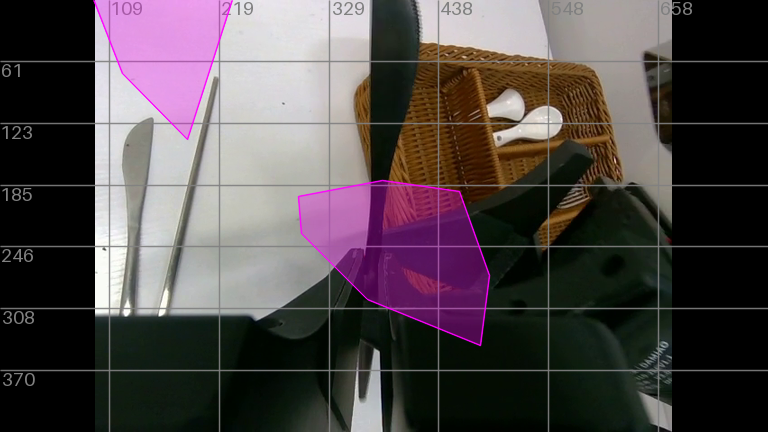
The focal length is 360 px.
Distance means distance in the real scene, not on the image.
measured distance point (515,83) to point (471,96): 125 mm.
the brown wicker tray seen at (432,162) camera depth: 375 mm.
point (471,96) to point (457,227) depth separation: 175 mm.
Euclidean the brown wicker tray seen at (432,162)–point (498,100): 132 mm.
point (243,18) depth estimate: 287 mm.
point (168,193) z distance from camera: 243 mm.
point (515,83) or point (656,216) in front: Point (656,216).
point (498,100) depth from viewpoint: 428 mm.
